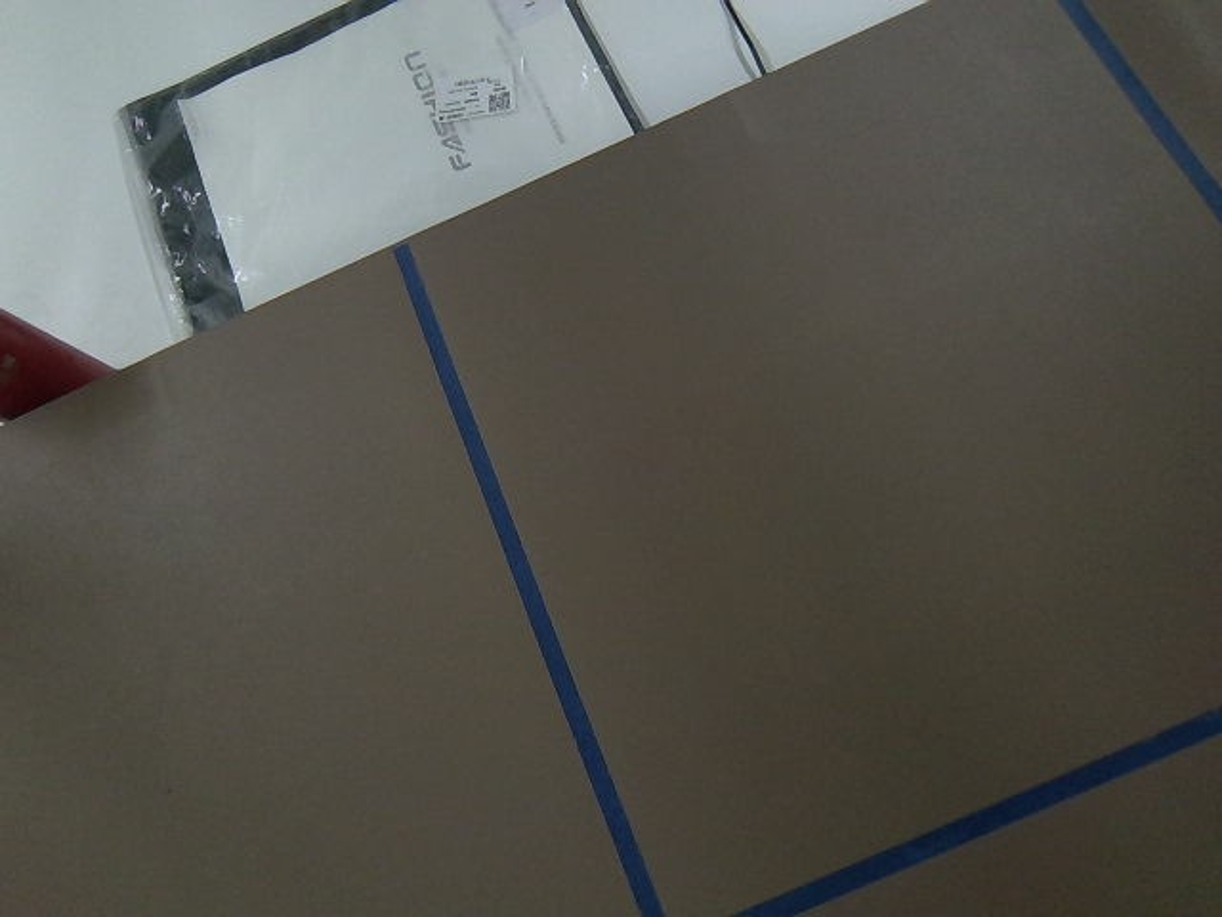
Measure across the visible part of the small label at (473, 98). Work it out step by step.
Actual size ≈ 5.8 cm
Edge pixels: (438, 101), (514, 95)
Apparent size = √((514 − 438)² + (101 − 95)²) = 76 px
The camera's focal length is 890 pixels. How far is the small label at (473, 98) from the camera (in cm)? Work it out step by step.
Depth = focal length × actual size / apparent size = 890 × 5.8 / 76 = 67.9 cm
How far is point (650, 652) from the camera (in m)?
0.437
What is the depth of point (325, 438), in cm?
49.4
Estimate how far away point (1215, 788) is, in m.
0.385
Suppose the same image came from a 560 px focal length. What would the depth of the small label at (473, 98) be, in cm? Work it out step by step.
Depth = focal length × actual size / apparent size = 560 × 5.8 / 76 = 42.7 cm
